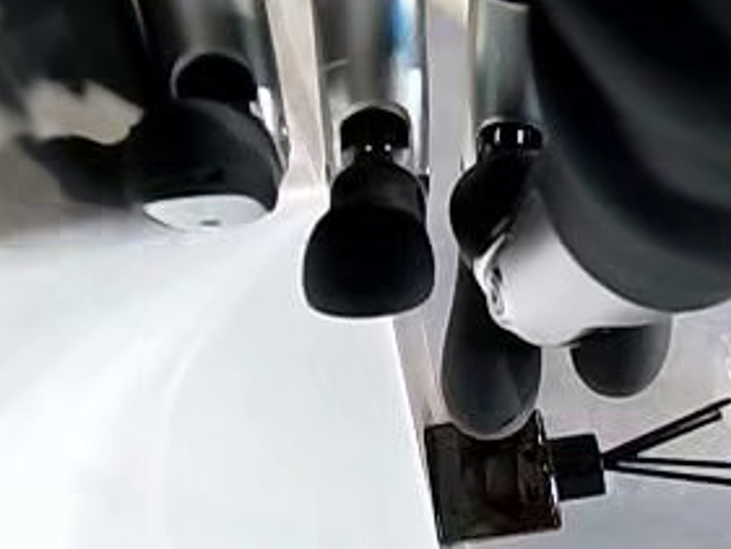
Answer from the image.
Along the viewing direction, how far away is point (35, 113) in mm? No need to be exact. 90 millimetres
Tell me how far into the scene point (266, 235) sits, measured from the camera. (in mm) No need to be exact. 153 millimetres
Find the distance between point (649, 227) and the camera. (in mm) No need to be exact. 83 millimetres
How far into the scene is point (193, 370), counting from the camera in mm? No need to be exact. 122 millimetres
